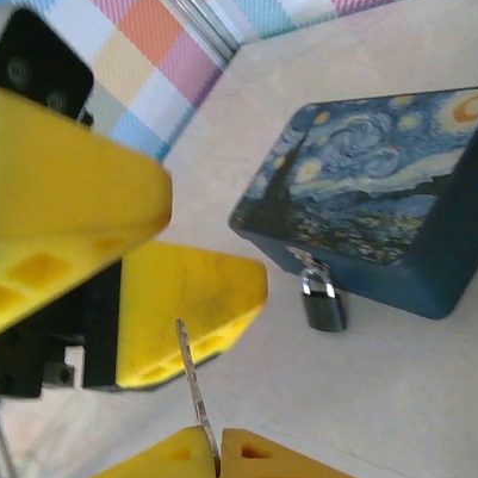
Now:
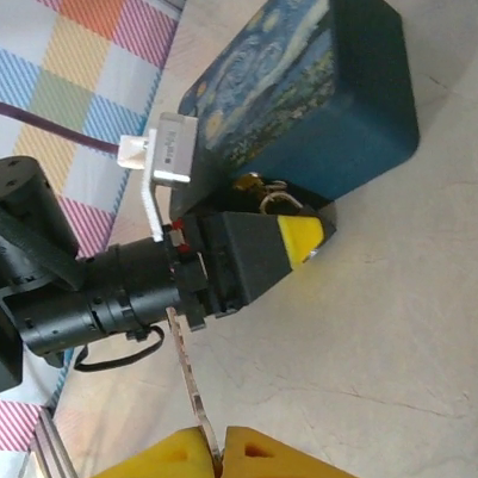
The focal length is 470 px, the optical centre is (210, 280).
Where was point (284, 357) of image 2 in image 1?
[282, 404]
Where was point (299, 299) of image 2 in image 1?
[307, 356]
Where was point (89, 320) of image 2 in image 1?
moved
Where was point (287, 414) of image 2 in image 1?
hidden
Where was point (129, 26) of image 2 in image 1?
[176, 59]
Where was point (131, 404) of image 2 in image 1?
[99, 414]
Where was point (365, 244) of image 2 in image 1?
[382, 324]
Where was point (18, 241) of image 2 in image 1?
moved
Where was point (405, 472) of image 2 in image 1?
out of view
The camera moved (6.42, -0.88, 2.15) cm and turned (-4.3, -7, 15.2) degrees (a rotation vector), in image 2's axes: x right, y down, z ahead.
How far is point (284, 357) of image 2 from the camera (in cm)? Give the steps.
Same point in image 1: (282, 404)
Lens distortion: small
With the camera's turn undone = (282, 404) rotated by (4.3, 7, -15.2) degrees = (366, 339)
Disparity in x = 366 − 284 = 82 px
Pixels from centre = 366 − 210 = 156 px
Depth = (focal length × move right − pixels from centre × move ahead) / disparity = (470 × 6.42 − 156 × 2.15) / 82 = (3017.4 − 335.4) / 82 = 2682 / 82 = 32.7 cm
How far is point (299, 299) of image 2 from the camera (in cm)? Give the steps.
Same point in image 1: (307, 356)
Lens distortion: small
With the camera's turn undone = (307, 356) rotated by (4.3, 7, -15.2) degrees = (380, 286)
Disparity in x = 380 − 299 = 81 px
Pixels from centre = 380 − 210 = 170 px
Depth = (focal length × move right − pixels from centre × move ahead) / disparity = (470 × 6.42 − 170 × 2.15) / 81 = (3017.4 − 365.5) / 81 = 2651.9 / 81 = 32.7 cm
